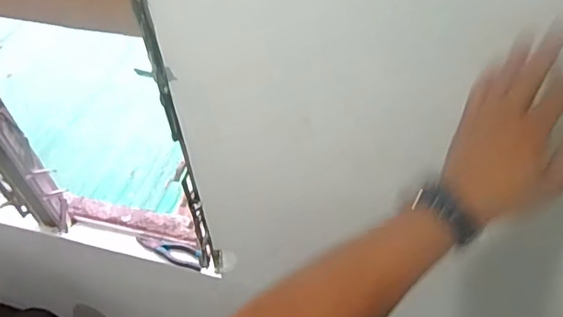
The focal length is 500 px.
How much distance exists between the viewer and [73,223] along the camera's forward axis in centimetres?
135.7

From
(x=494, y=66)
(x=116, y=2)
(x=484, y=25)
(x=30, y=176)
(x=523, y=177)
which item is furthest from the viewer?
(x=30, y=176)

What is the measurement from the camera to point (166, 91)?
0.773m

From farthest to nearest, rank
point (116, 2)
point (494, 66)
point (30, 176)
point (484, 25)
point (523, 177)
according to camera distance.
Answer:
point (30, 176), point (116, 2), point (484, 25), point (494, 66), point (523, 177)

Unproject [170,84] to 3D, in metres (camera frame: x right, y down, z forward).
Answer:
(-0.170, -0.113, 0.766)

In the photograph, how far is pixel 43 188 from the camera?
1239mm

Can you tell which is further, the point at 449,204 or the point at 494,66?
the point at 494,66

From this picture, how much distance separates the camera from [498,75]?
485 millimetres

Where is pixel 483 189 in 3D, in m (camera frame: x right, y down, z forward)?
(0.172, 0.026, 0.435)

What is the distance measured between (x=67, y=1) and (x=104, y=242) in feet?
2.537

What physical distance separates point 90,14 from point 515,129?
62.0 centimetres

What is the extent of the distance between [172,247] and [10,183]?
44.0 cm

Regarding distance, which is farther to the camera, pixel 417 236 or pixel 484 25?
pixel 484 25

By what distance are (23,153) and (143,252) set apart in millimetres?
393

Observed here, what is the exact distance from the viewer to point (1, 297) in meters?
2.105

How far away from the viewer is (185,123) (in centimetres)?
83.9

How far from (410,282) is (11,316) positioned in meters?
2.177

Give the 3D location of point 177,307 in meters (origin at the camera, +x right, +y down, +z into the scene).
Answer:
(-0.434, 0.620, 2.095)

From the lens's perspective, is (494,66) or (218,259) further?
(218,259)

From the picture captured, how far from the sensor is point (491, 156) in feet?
1.447

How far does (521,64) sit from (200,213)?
0.740m

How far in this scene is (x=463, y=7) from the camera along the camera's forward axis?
570 mm

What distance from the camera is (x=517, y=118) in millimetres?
442
